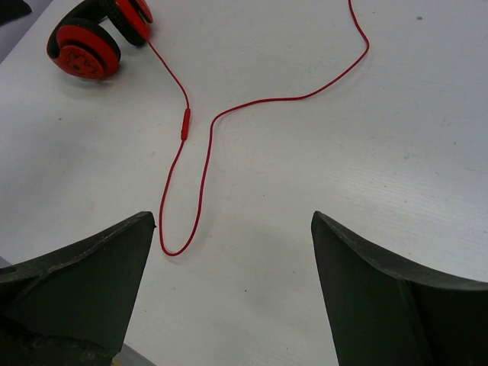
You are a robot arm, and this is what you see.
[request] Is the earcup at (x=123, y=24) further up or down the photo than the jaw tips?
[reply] Up
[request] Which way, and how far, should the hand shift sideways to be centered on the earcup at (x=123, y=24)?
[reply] Left 17.6 cm
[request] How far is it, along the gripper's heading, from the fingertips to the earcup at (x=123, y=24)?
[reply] Around 38.0 cm
